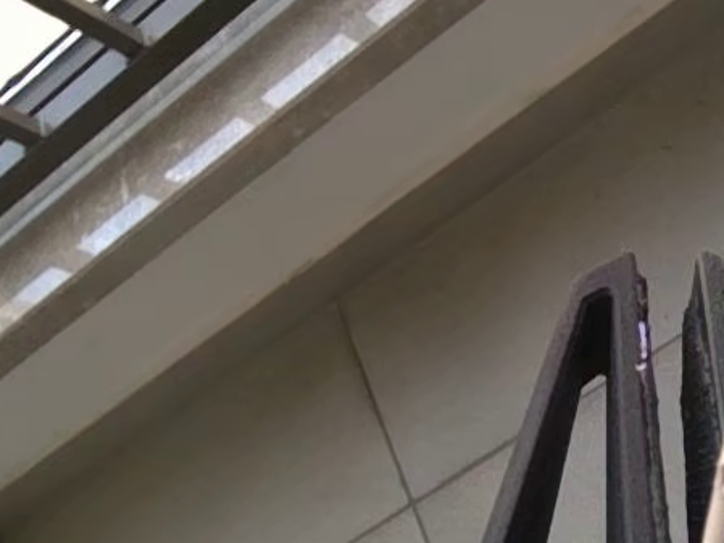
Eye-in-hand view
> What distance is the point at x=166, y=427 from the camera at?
It's roughly 1297 millimeters from the lens.
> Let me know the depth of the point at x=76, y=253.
Close to 1027 millimeters.
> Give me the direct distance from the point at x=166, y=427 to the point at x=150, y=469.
Close to 53 millimeters.
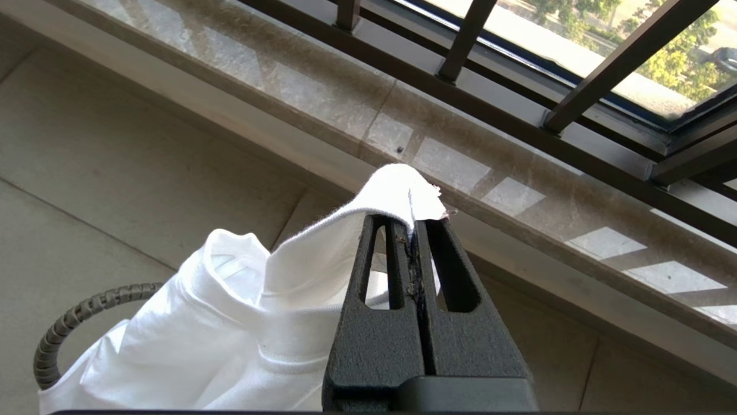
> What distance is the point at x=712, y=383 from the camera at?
It's roughly 654 millimeters from the lens.
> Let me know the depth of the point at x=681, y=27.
Close to 280 millimeters.
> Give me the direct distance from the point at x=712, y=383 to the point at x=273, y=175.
Close to 855 millimeters.
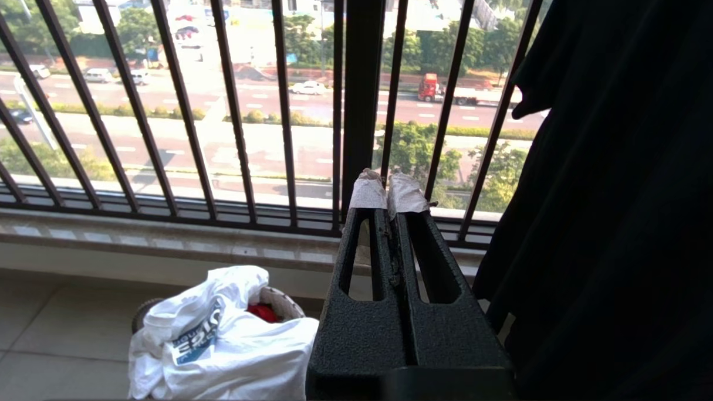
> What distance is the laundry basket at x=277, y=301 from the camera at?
It's roughly 979 millimeters from the lens.
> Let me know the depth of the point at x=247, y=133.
Close to 1024 millimeters.
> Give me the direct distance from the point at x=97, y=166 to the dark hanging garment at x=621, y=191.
Close to 1342 millimeters.
